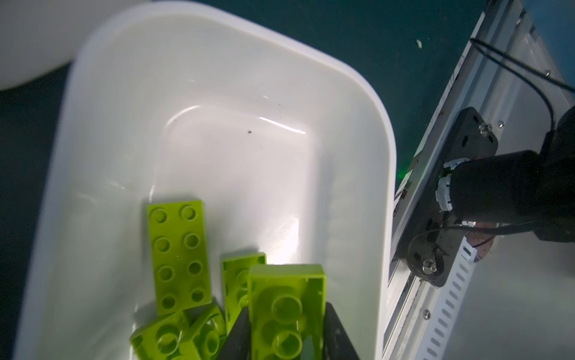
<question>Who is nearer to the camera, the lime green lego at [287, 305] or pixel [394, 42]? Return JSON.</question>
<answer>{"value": "lime green lego at [287, 305]"}</answer>
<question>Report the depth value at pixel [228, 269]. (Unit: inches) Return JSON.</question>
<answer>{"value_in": 5.4}</answer>
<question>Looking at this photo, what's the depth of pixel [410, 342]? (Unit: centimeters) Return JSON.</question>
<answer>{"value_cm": 21.1}</answer>
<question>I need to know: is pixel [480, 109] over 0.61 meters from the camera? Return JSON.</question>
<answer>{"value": false}</answer>
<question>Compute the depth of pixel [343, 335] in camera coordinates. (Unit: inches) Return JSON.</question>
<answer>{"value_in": 2.8}</answer>
